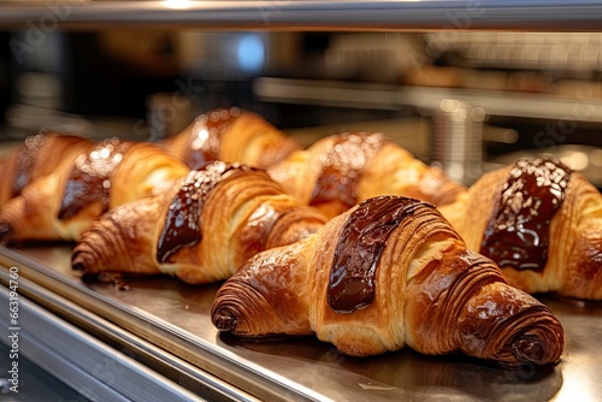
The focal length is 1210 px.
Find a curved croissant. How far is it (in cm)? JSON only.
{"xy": [389, 290], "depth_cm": 50.9}
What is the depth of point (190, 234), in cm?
61.4
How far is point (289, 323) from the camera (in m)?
0.54
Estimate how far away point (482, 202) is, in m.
0.60
